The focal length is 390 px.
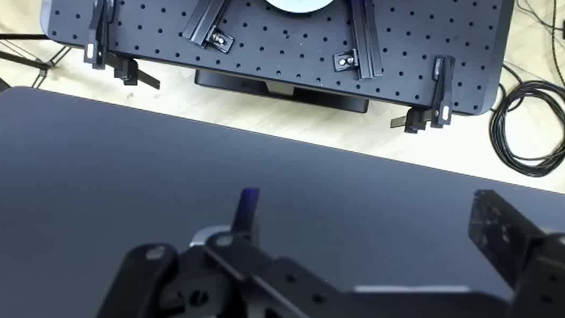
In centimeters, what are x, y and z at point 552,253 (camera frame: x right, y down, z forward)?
(7.5, 2.6, 10.7)

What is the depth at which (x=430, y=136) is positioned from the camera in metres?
1.422

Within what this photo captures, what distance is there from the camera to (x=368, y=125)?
1.432 metres

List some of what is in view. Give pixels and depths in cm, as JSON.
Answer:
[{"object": "perforated black base plate", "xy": [283, 44], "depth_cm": 59.7}]

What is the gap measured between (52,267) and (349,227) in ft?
1.572

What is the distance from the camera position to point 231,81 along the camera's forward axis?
1438 mm

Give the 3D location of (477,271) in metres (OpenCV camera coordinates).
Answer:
(0.318, 0.185, 0.631)

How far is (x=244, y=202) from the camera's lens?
0.141 m

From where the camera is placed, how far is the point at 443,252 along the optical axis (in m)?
0.630

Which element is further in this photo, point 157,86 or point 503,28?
point 157,86

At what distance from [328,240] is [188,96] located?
993 millimetres

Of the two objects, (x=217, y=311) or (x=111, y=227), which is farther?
(x=111, y=227)

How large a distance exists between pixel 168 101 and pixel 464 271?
116.0 cm

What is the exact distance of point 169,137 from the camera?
2.049 ft

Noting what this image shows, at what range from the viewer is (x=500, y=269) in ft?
0.444

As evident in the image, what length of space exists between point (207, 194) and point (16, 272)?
329 mm

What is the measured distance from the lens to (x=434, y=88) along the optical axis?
1.906 feet

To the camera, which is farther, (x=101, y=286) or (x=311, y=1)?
(x=101, y=286)
